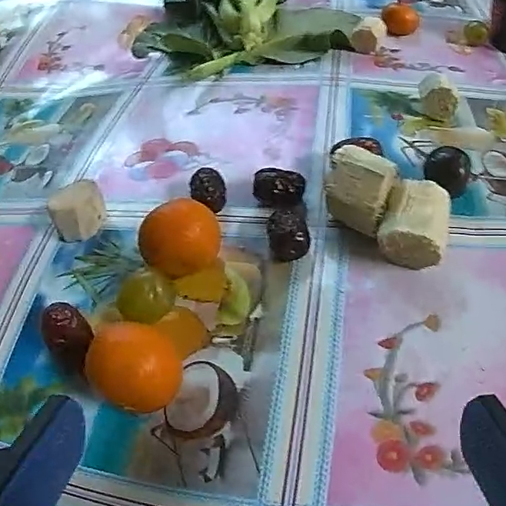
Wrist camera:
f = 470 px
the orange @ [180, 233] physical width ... 0.03 m
